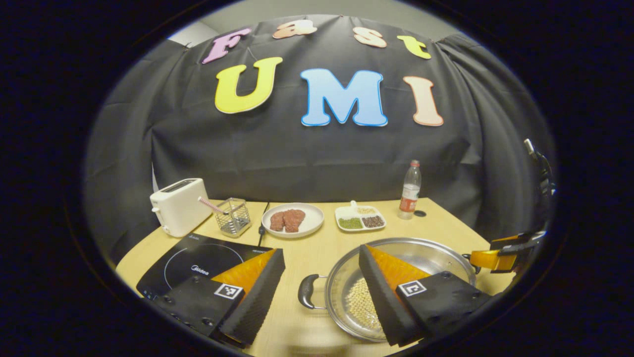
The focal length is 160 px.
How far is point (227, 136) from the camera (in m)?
0.608
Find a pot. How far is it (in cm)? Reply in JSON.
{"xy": [423, 253], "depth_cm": 26.5}
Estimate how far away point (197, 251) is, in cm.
27.1
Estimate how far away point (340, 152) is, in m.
0.639
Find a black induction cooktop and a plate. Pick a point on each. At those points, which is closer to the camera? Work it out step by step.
Black induction cooktop: at (203, 256), depth ≈ 26.1 cm
Plate: at (313, 219), depth ≈ 55.0 cm
Depths: 26.1 < 55.0
Closer: black induction cooktop
